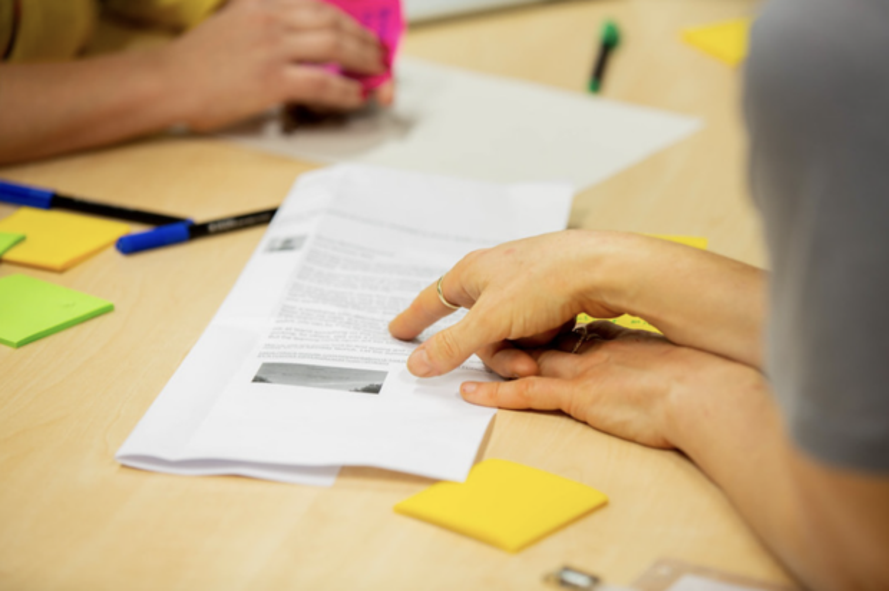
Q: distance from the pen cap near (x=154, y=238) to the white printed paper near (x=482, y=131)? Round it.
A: 28 cm.
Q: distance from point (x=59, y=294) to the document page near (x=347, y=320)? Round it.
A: 18 cm.
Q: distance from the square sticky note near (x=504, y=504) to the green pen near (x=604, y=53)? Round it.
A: 57 cm.
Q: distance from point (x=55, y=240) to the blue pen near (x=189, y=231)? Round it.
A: 9 cm.
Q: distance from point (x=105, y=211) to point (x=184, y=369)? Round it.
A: 20 cm.
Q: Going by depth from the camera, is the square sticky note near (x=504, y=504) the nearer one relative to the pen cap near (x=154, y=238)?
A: Yes.
